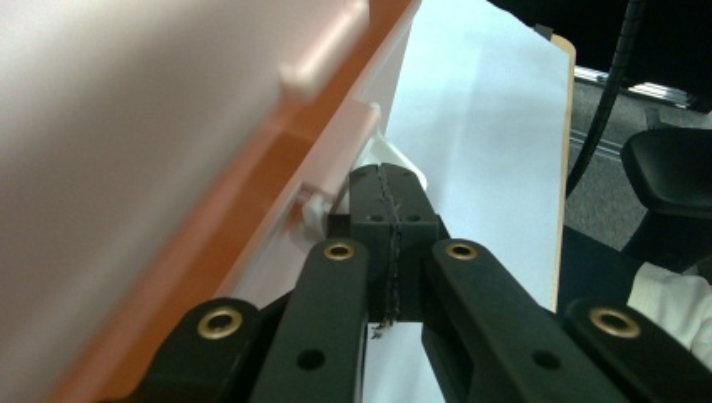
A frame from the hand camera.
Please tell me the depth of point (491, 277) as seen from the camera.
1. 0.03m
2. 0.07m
2.
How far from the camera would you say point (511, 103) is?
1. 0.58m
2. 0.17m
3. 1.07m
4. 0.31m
4.
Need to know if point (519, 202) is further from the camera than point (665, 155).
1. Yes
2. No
2.
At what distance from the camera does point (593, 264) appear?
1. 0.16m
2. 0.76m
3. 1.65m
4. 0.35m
4.
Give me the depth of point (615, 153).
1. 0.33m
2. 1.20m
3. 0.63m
2.
